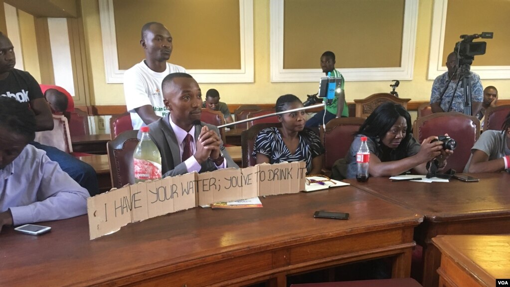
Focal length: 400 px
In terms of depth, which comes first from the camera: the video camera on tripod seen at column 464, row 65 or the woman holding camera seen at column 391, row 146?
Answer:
The woman holding camera
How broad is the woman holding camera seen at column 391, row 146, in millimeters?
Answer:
457 millimeters
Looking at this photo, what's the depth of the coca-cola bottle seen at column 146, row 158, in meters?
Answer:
2.187 meters
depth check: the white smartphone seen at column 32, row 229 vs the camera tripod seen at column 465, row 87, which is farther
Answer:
The camera tripod
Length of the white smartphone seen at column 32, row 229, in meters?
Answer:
0.146 meters
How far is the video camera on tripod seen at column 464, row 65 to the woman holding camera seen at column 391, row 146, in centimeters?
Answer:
201.8 centimeters
